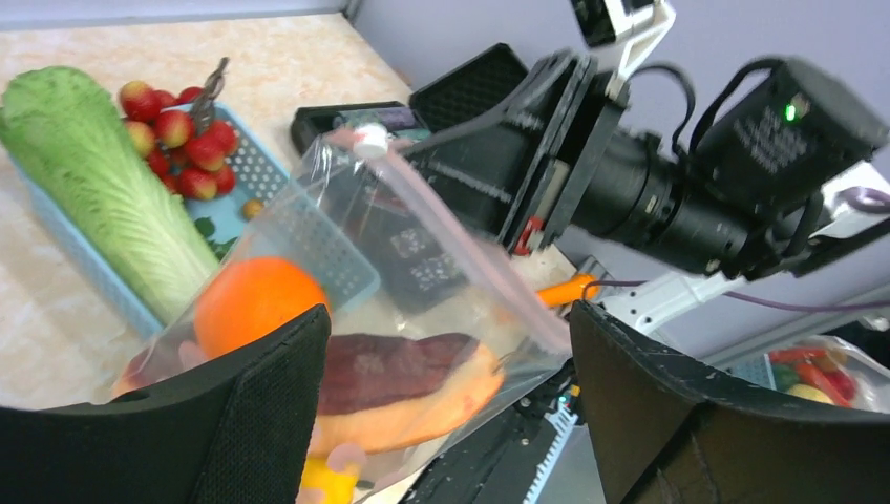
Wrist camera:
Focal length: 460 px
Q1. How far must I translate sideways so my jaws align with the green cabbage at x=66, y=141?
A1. Left 31.0 cm

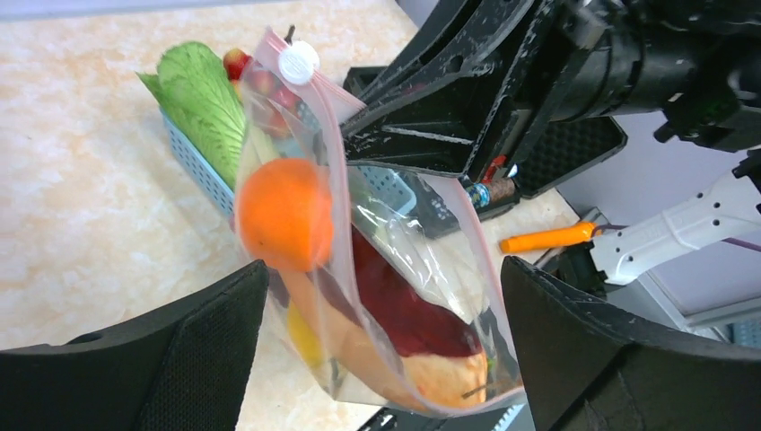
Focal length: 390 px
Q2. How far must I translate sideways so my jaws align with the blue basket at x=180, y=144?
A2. Left 25.6 cm

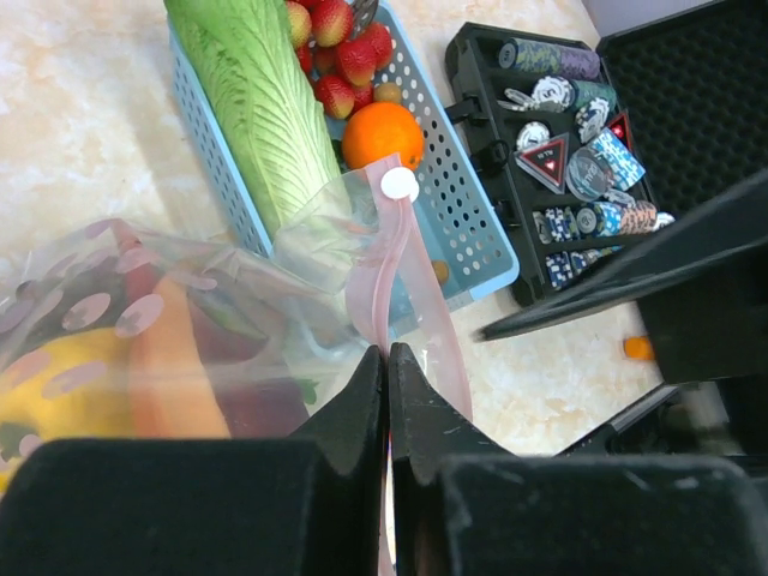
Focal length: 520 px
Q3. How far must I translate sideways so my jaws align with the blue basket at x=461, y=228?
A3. Right 6.7 cm

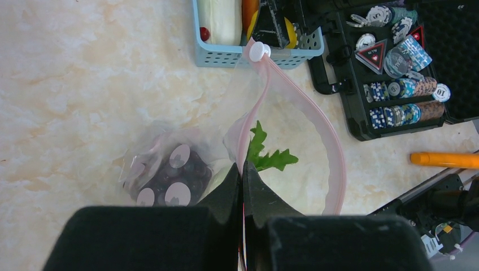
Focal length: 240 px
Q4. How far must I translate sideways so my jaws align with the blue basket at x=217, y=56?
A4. Left 4.1 cm

